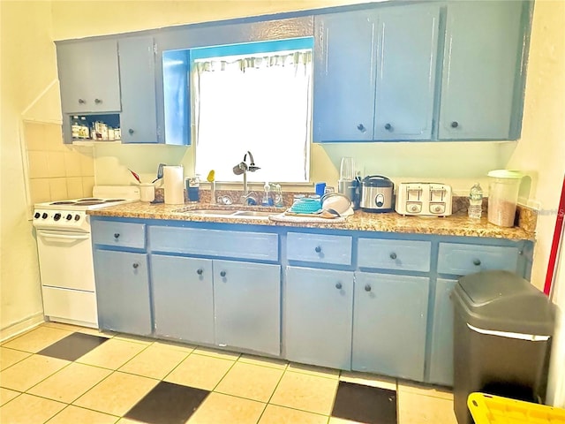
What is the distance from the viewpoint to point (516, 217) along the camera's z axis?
6.29 feet

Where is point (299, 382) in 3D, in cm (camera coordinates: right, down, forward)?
(10, 98, 203)

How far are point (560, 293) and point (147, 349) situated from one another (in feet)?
7.68

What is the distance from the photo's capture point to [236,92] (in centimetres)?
279

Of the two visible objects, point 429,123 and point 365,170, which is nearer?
point 429,123

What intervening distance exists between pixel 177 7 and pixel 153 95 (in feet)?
2.28

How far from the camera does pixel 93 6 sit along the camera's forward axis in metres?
2.82

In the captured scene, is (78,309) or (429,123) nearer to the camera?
(429,123)

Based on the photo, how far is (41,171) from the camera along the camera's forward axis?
2736mm

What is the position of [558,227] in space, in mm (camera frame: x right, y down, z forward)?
(1149, 64, 1470)

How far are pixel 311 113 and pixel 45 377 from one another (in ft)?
7.89

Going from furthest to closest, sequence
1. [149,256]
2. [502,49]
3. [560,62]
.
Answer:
[149,256] → [502,49] → [560,62]

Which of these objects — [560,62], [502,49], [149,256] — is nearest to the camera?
[560,62]

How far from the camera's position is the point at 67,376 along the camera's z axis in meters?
2.08

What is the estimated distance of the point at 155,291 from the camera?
2.41 meters

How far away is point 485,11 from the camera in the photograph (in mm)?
1925

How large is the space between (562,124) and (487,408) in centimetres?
120

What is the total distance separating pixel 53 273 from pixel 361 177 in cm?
241

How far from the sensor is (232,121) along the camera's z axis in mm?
2834

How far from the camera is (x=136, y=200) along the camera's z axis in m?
2.99

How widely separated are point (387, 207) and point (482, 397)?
3.85 feet

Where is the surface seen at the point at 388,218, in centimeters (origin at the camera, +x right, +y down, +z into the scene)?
(63, 4, 208)

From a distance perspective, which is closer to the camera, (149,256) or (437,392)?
(437,392)
